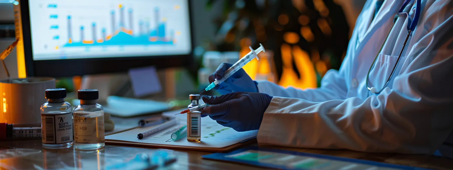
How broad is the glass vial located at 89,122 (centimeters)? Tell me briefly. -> Roughly 4.5 cm.
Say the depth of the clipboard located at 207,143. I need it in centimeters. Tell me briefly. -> 77.1 cm.
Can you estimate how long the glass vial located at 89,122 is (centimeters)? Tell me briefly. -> close to 9.1 cm
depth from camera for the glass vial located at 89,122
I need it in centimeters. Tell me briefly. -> About 73.3 cm from the camera.
